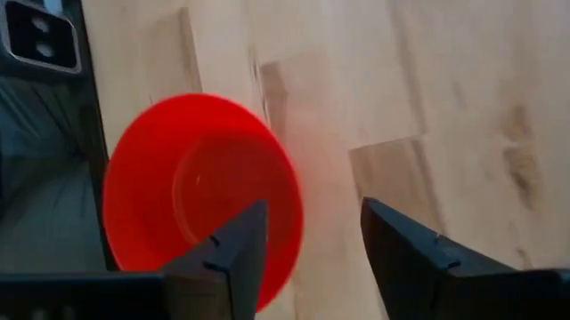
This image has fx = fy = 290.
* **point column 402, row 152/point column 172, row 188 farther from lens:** Point column 172, row 188.
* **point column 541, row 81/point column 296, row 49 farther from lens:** Point column 296, row 49.
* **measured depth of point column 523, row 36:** 134 millimetres.
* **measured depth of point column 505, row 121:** 137 millimetres.
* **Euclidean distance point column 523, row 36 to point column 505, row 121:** 40 millimetres.
